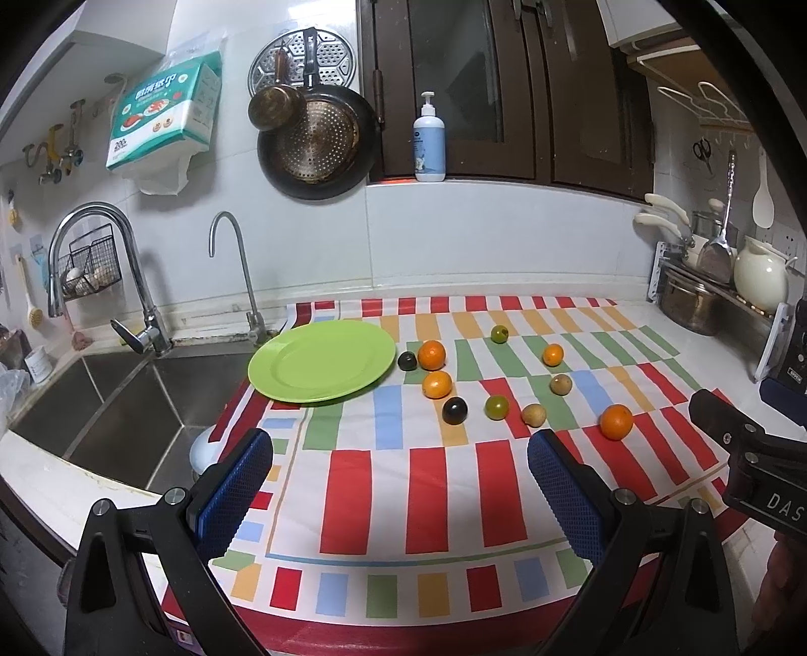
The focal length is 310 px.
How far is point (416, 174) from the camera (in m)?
0.54
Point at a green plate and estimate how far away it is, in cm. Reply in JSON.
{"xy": [323, 361], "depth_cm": 45.1}
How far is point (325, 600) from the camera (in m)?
0.17
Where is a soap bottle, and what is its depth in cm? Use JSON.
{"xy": [429, 130], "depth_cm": 47.5}
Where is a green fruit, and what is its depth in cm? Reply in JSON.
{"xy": [497, 406], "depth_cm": 32.5}
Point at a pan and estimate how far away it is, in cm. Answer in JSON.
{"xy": [318, 158], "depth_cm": 45.3}
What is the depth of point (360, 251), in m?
0.58
